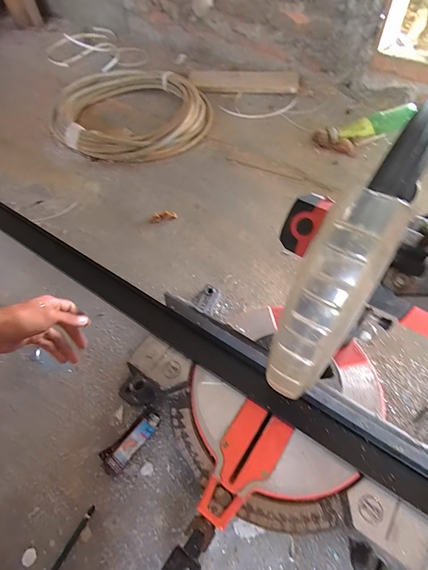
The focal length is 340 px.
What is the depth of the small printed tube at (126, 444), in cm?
51.0
